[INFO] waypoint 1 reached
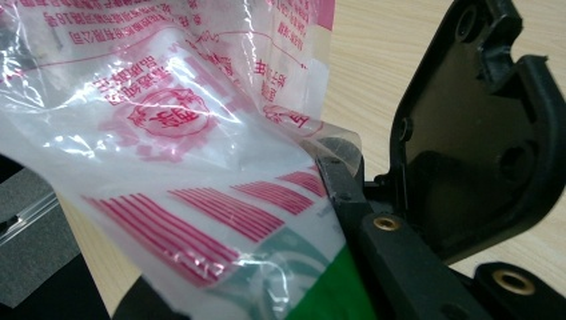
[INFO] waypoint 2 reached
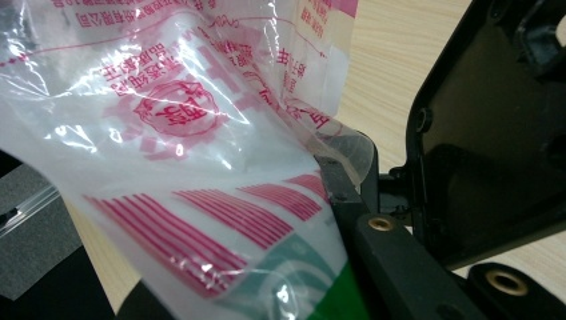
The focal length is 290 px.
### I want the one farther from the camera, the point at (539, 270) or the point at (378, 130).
point at (378, 130)

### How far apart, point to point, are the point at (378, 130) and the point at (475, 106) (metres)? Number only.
0.176

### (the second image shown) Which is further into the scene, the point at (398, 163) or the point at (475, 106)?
point at (398, 163)

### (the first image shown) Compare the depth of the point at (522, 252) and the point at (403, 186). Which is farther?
point at (522, 252)

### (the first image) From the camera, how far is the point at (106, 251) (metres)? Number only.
0.240

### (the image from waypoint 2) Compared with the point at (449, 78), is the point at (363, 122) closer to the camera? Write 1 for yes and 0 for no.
0

